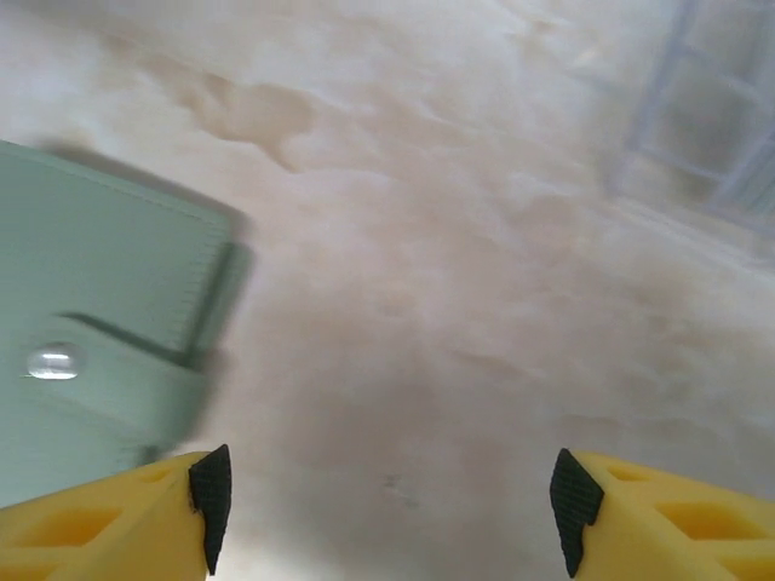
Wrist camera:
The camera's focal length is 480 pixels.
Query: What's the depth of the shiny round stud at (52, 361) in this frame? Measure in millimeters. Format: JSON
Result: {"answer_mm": 139}
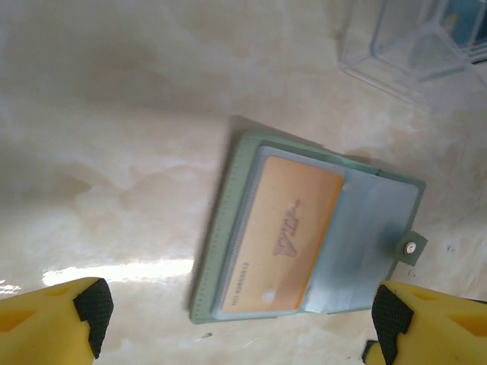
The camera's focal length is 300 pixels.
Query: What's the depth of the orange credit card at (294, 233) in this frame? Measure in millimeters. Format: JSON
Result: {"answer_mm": 163}
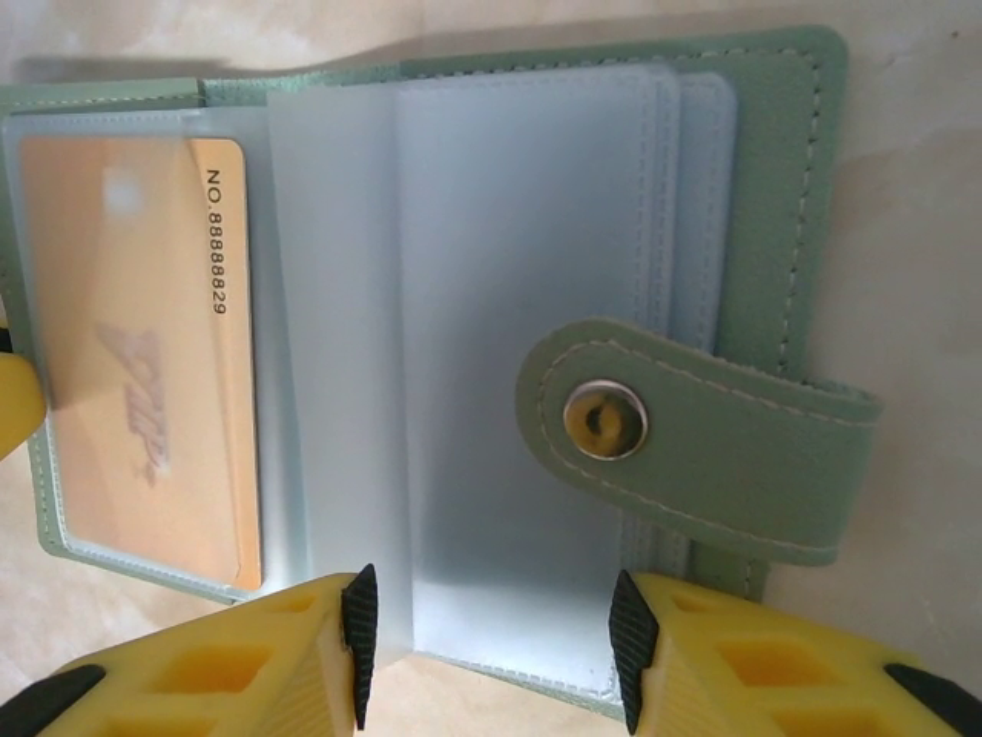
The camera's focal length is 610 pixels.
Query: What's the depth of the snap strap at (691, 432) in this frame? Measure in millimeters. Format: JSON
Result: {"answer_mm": 77}
